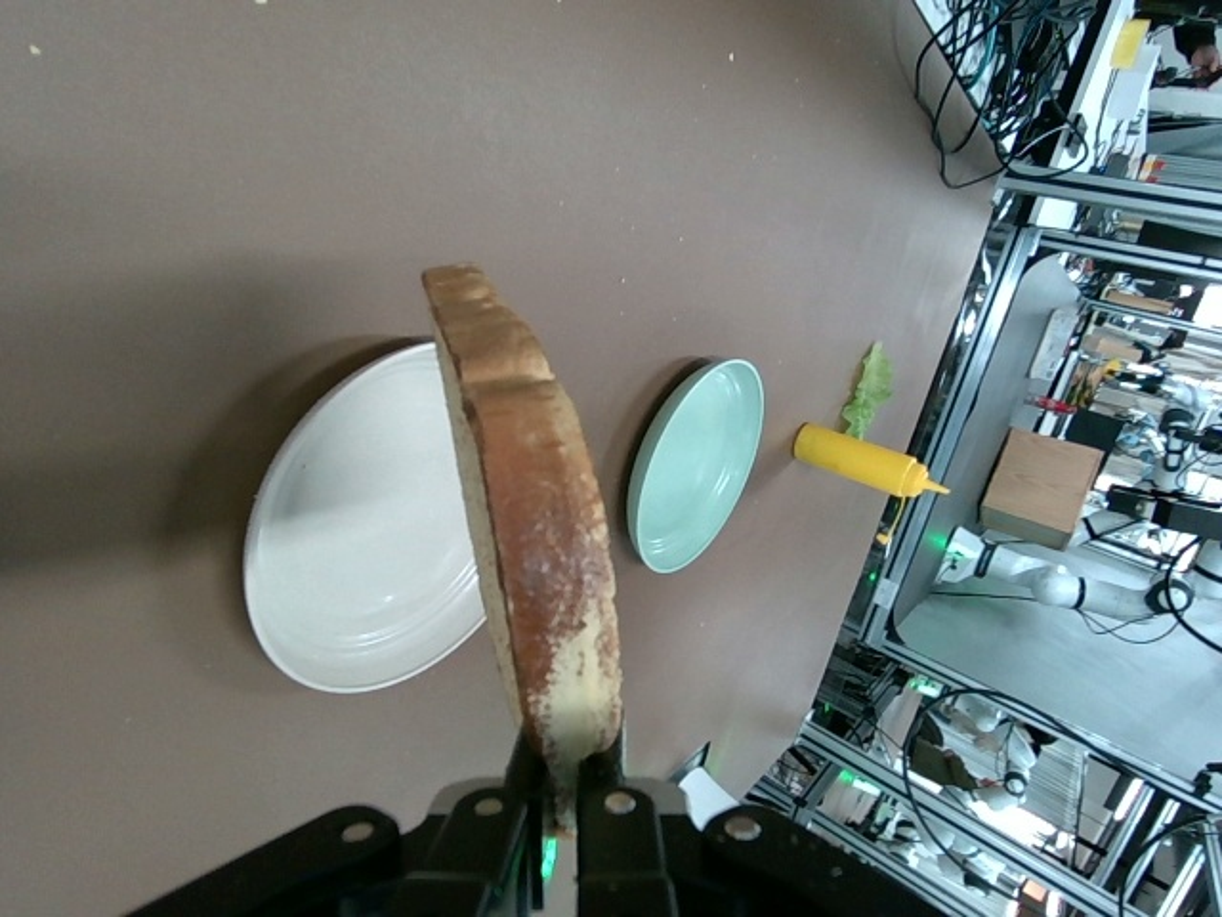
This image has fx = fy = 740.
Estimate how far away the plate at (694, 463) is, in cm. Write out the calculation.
Real span ≈ 19.9 cm
Edges: (651, 569), (735, 359)
Span in the image = √((735 − 651)² + (569 − 359)²) = 226 px
Depth = focal length × real span ÷ span in the image = 740 × 19.9 ÷ 226 = 65.2 cm
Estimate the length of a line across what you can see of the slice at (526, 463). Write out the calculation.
Real span ≈ 10.1 cm
Edges: (493, 289), (582, 758)
Span in the image = √((582 − 493)² + (758 − 289)²) = 477 px
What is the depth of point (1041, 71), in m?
1.098
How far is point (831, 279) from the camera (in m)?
0.820
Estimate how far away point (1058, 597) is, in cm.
252.4
